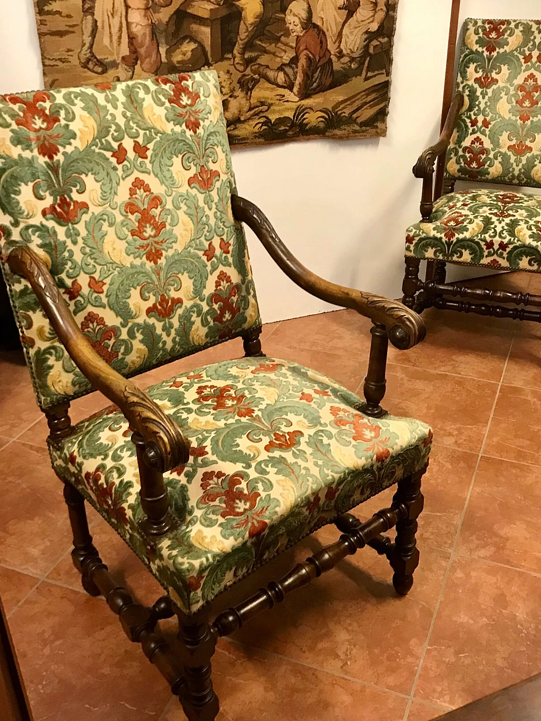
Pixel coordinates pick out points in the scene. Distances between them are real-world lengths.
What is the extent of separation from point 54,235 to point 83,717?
919mm

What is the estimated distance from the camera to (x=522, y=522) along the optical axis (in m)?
1.76

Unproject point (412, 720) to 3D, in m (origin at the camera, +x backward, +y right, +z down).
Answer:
(-1.28, 0.27, 0.69)

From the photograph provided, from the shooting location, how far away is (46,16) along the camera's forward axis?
6.49 feet

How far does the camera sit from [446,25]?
8.62 feet

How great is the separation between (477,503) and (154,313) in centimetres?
105

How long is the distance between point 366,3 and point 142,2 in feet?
2.70

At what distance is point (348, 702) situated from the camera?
4.33 feet

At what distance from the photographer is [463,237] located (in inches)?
92.6

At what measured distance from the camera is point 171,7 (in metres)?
2.12

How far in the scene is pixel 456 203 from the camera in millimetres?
2553

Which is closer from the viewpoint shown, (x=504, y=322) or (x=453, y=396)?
(x=453, y=396)

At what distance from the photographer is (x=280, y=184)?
2.58 meters

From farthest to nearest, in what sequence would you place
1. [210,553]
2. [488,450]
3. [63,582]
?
[488,450] → [63,582] → [210,553]

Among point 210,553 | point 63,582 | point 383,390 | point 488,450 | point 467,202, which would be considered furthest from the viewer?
point 467,202

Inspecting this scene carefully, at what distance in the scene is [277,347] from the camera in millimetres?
2630

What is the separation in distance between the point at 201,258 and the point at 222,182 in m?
0.17

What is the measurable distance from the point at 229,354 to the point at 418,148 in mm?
1168

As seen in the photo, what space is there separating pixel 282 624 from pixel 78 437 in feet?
2.06

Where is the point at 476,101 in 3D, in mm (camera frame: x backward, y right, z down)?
(-2642, 806, -1015)

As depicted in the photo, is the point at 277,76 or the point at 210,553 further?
the point at 277,76

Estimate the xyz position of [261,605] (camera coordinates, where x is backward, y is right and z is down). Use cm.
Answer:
(-122, -2, 45)
